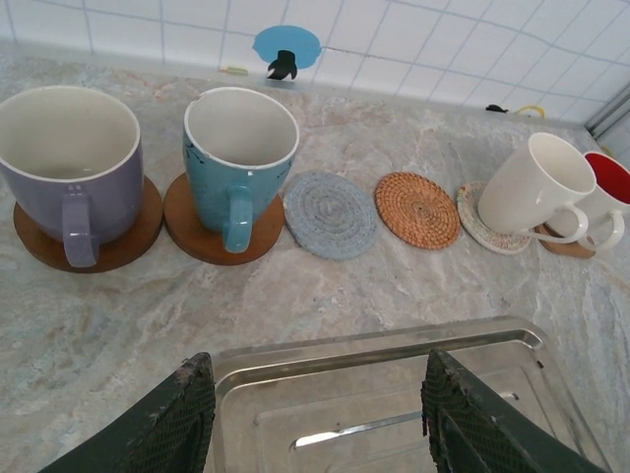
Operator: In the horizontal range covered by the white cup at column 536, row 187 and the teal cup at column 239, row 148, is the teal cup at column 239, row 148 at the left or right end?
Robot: left
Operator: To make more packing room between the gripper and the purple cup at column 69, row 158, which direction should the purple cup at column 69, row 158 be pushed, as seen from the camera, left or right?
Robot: left
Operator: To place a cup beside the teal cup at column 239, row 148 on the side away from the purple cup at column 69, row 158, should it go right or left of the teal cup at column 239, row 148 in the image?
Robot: right
